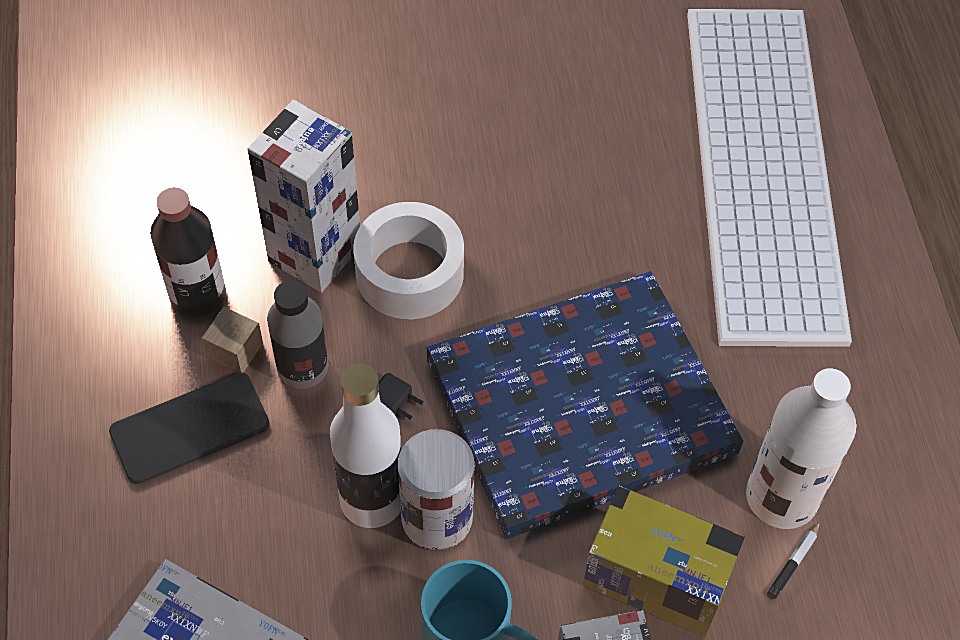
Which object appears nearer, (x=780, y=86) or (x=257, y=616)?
(x=257, y=616)

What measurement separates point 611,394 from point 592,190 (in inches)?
10.24

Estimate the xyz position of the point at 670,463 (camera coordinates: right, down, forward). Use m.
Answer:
(0.177, 0.133, 1.426)

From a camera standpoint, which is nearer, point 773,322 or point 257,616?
point 257,616

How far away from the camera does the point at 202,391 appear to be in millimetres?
1479

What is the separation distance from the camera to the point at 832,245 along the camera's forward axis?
1.571 meters

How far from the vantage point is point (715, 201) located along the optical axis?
1597 millimetres

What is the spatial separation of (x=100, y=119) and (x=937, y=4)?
1.568m

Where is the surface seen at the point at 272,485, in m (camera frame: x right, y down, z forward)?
(-0.194, 0.155, 1.438)

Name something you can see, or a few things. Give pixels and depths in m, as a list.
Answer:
- phone [188, 427]: 1.459 m
- bottle [187, 255]: 1.439 m

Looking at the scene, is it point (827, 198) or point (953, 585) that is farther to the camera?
point (827, 198)

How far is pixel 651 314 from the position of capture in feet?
4.949

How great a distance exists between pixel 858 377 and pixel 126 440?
0.710 meters

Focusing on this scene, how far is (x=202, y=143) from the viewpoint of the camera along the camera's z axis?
1642mm

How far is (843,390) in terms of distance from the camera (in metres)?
1.253

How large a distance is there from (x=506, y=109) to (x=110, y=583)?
65.7 cm

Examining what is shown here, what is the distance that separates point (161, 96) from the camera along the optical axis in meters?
1.674

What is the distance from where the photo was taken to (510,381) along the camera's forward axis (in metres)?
1.467
